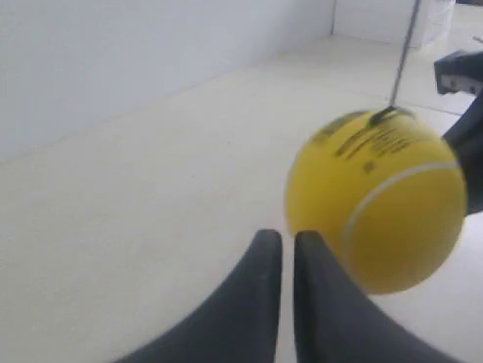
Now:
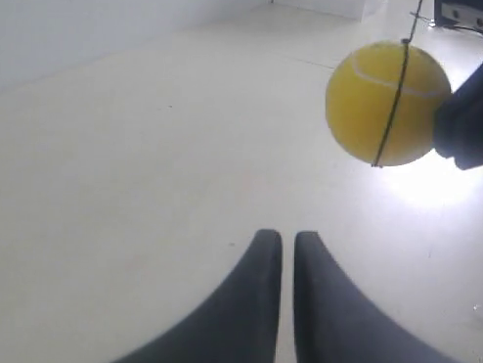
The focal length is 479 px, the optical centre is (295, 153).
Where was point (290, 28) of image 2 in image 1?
[348, 59]
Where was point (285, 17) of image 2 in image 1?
[344, 48]
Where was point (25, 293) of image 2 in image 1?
[91, 320]
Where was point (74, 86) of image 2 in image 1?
[144, 123]
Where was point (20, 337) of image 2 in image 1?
[83, 362]
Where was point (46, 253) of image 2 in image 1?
[110, 283]
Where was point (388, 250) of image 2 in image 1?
[438, 289]
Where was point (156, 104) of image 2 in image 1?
[216, 139]
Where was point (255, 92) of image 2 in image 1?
[310, 125]
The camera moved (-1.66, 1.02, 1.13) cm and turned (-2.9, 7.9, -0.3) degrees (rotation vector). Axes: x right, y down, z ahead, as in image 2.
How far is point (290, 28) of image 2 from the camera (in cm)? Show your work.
In image 1: (348, 59)
Lens distortion: small
Without the rotation = (348, 59) rotated by (2.9, -7.9, 0.3) degrees = (283, 34)
Shift in x = 283 - 290 = -7 px, too small to triangulate
Depth: about 101.3 cm
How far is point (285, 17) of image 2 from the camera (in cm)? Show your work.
In image 1: (344, 48)
Lens distortion: small
Without the rotation = (344, 48) rotated by (2.9, -7.9, 0.3) degrees = (279, 23)
Shift in x = 279 - 285 = -6 px, too small to triangulate
Depth: about 110.0 cm
